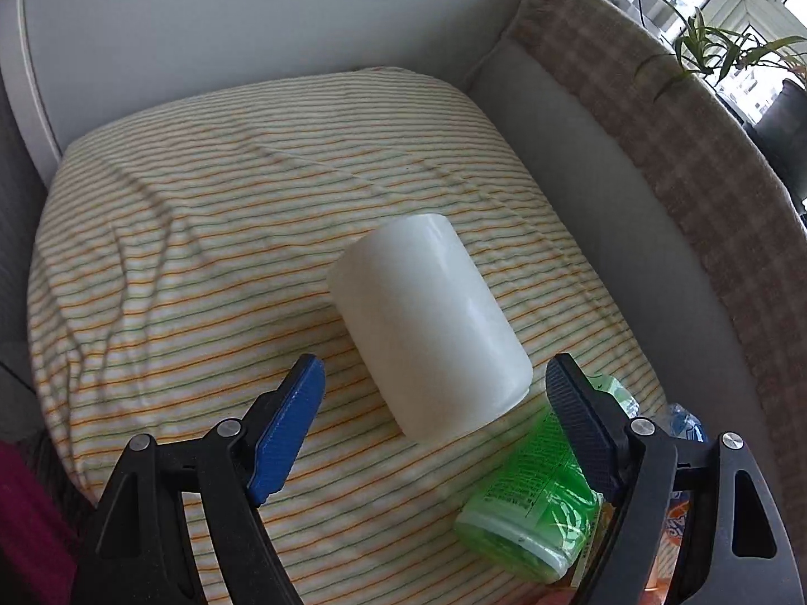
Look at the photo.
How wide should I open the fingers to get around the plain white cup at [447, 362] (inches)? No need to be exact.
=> The plain white cup at [447, 362] has a width of 3 in.
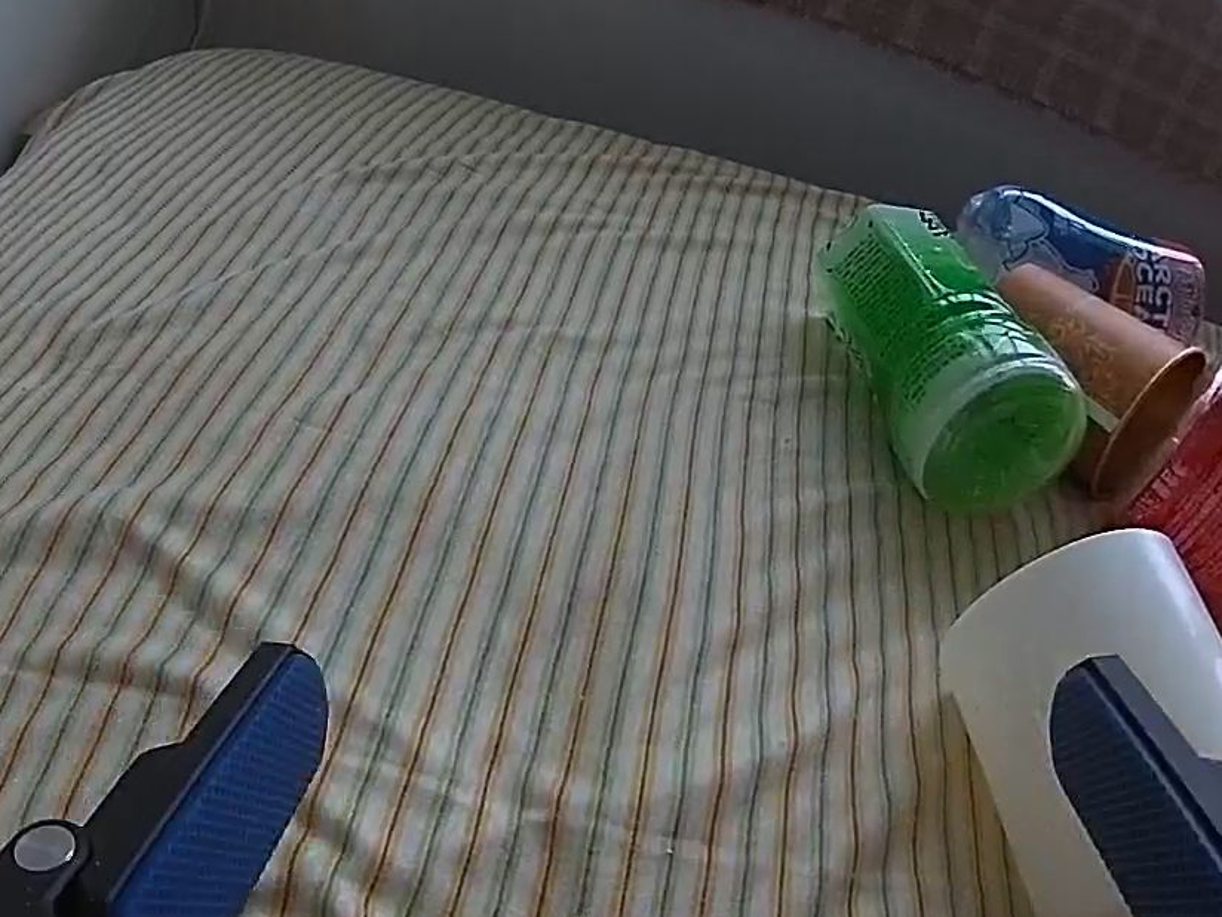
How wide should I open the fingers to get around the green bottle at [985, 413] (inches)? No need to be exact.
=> The green bottle at [985, 413] has a width of 2 in.
